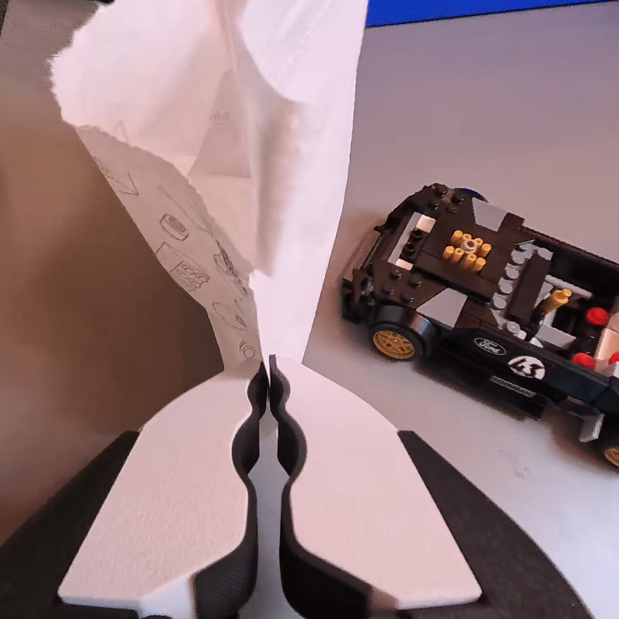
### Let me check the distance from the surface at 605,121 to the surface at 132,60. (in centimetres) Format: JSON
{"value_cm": 27.3}

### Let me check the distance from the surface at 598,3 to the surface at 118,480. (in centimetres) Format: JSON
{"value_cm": 41.2}

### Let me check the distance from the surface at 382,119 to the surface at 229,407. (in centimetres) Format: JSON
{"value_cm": 22.1}

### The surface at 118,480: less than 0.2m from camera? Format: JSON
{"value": true}

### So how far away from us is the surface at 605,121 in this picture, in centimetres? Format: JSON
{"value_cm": 28.5}

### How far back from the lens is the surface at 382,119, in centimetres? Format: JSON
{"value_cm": 27.4}

